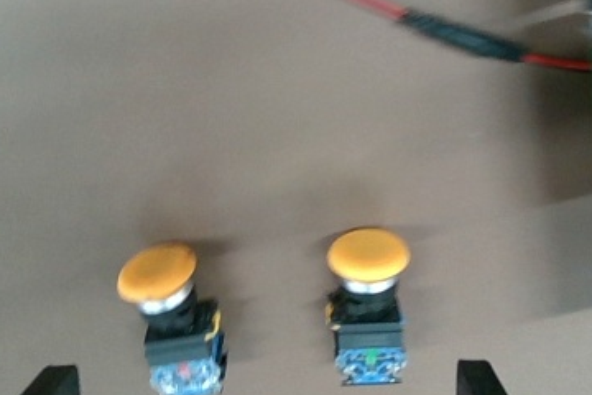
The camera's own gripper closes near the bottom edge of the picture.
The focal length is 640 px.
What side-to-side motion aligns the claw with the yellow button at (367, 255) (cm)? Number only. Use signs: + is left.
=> -3.7
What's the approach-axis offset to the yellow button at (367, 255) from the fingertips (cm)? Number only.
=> 14.5
